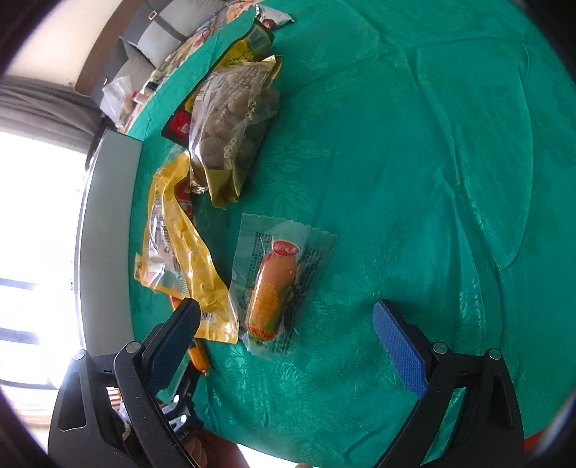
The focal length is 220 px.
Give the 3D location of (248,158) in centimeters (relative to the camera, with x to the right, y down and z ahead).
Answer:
(-2.4, -5.3, 13.8)

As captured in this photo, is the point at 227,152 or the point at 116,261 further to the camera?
the point at 116,261

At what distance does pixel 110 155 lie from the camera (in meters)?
0.280

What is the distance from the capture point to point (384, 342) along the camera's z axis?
8.9 centimetres

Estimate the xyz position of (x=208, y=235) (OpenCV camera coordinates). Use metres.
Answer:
(-0.066, -0.003, 0.185)

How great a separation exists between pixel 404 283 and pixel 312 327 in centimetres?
5.9

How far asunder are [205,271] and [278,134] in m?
0.116

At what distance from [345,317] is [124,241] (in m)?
0.354

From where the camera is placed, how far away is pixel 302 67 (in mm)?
154

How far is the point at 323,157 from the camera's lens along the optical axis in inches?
5.28

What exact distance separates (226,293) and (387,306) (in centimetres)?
10.2

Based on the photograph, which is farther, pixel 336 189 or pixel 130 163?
pixel 130 163

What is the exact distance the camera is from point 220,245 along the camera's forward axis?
17.5cm

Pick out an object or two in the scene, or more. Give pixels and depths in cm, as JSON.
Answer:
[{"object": "corn sausage pack", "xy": [277, 284], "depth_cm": 11.7}, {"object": "yellow pack", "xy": [183, 245], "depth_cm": 15.1}]

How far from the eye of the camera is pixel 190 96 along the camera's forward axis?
14.3 centimetres

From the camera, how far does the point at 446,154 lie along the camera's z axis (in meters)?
0.091

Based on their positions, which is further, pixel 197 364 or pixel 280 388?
pixel 197 364

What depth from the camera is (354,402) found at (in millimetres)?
101
